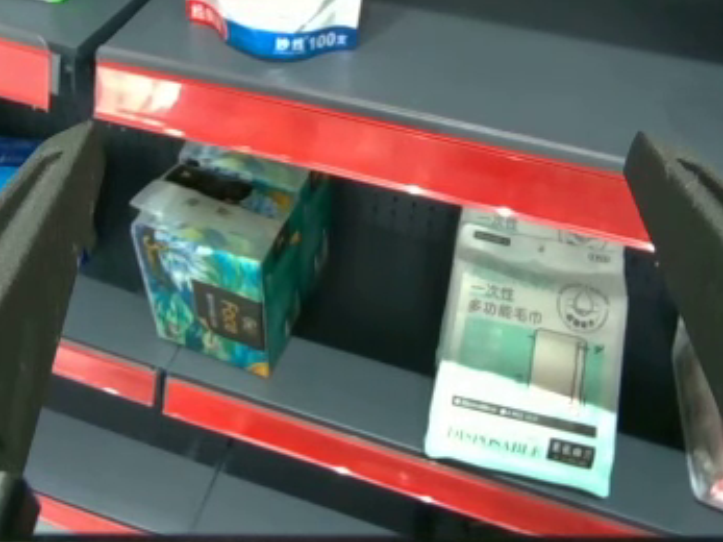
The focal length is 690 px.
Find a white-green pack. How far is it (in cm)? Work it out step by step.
Location: (524, 403)
Opposite edges: (443, 338), (620, 365)
Span in the image = sqrt((620 - 443)**2 + (365 - 338)**2) = 179 px
Physical span ~ 16.6 cm
Depth = focal length * physical span / span in the image = 690 * 16.6 / 179 = 64.0 cm
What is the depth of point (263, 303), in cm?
60.6
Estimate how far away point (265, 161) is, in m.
0.657
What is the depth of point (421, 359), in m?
0.717
